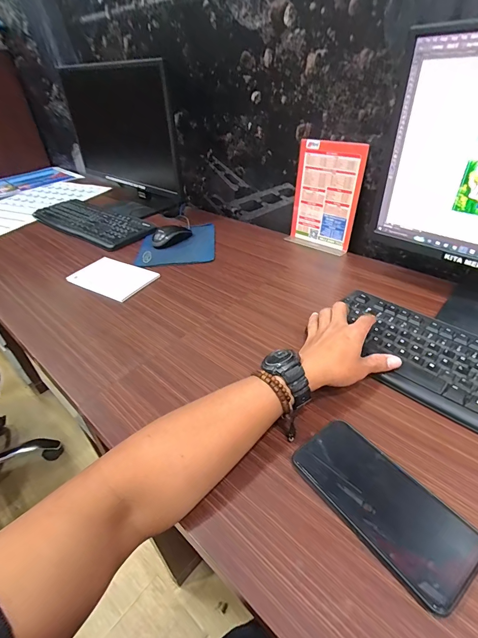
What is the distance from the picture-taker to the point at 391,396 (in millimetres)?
412

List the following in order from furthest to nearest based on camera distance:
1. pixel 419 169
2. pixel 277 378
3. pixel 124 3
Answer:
pixel 124 3 → pixel 419 169 → pixel 277 378

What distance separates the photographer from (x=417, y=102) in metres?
0.460

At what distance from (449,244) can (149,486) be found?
1.745 feet

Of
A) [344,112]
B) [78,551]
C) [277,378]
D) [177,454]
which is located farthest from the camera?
[344,112]

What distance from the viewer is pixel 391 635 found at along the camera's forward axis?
0.244 m

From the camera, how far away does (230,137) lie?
840 millimetres

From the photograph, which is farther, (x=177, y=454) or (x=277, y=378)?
(x=277, y=378)

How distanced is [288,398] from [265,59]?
0.704m

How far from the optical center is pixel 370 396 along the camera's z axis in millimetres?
415

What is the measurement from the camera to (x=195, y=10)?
74.4 centimetres

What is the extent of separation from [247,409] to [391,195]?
0.435 m

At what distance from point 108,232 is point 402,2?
736 mm

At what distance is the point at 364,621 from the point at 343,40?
0.789m

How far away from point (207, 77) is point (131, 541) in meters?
0.951

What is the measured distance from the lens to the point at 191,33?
785 mm

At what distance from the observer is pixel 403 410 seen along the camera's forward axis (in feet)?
1.296

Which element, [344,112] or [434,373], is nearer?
[434,373]

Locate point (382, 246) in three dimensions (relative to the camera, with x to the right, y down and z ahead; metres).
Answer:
(0.311, -0.156, 0.711)

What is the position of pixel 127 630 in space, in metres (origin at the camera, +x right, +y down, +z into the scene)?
(-0.278, 0.774, 0.817)

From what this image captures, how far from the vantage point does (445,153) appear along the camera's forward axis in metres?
0.462

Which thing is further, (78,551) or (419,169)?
(419,169)

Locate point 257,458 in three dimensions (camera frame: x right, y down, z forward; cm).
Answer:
(2.0, 15.2, 35.6)
